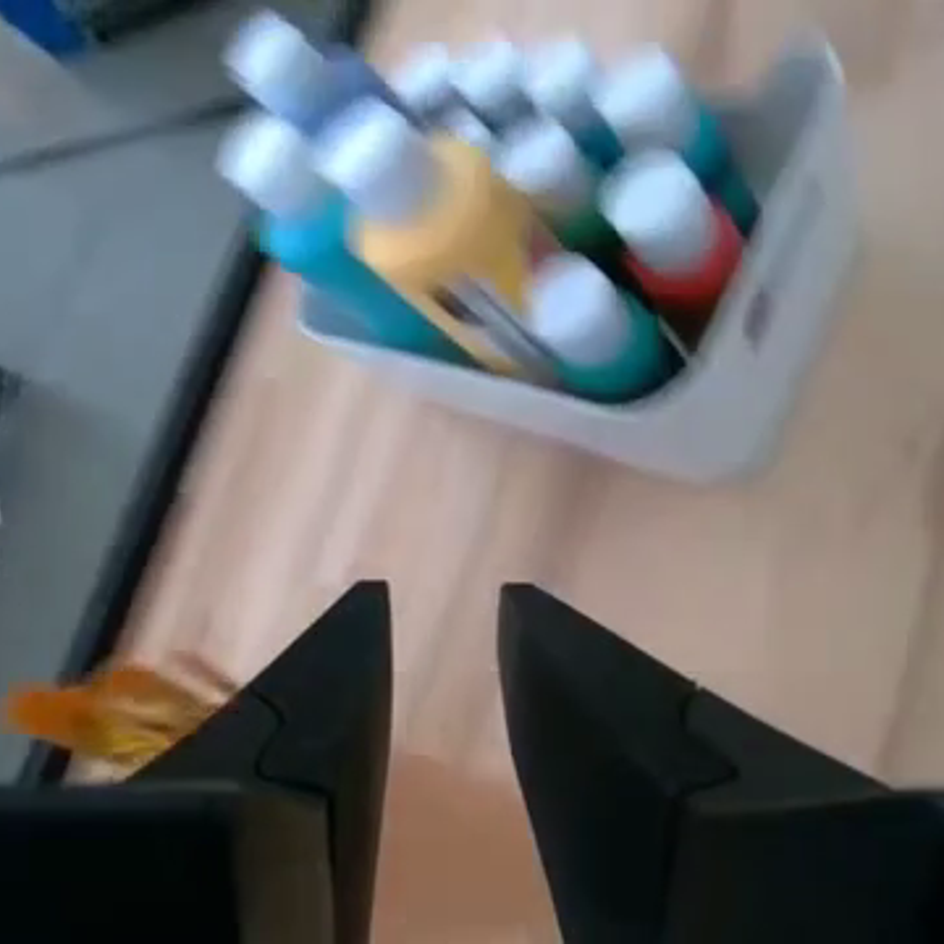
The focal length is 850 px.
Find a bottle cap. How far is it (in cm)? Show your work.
Position in the image: (659, 208)
Edges: (625, 162), (701, 263)
Size in the image = sqrt((701 - 625)**2 + (263 - 162)**2) = 126 px
Actual size ~ 3.9 cm
Depth = focal length * actual size / size in the image = 850 * 3.9 / 126 = 26.3 cm
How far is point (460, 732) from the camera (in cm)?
34.2
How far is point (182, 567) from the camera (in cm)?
49.2
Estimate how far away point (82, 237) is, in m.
2.775
